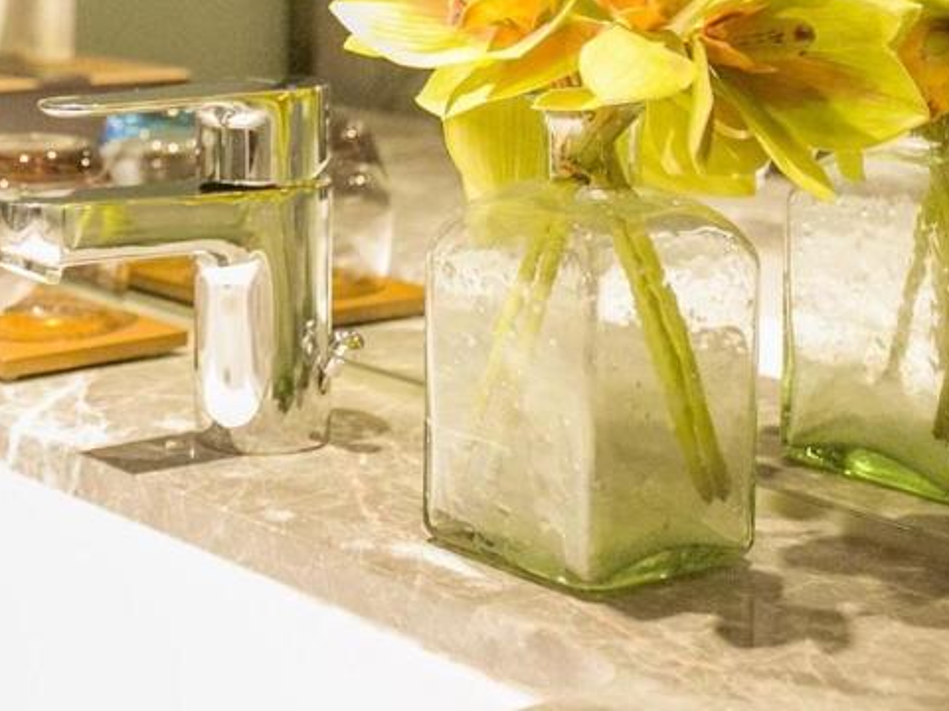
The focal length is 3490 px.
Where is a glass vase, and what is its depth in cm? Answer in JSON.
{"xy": [590, 376], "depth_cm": 112.0}
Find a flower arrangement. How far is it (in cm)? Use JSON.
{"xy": [605, 157], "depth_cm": 114.2}
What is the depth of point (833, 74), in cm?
110.5
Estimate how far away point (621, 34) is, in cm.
109.3
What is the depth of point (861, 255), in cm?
119.1
